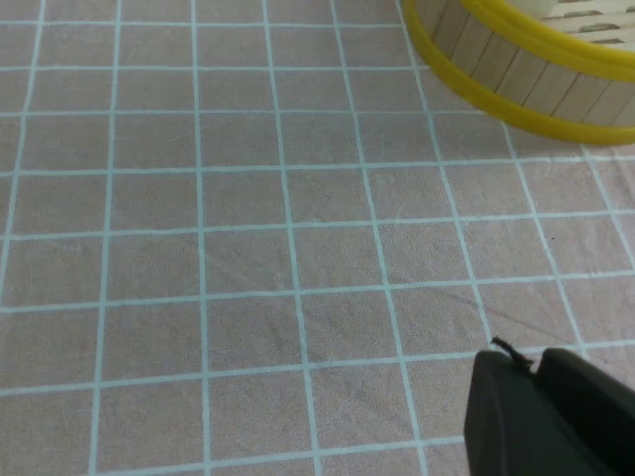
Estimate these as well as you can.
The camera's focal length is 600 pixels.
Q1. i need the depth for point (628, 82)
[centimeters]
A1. 34.4 cm

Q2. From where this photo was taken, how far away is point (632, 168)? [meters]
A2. 0.382 m

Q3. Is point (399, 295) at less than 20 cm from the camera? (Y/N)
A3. N

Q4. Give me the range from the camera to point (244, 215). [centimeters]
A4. 32.7 cm

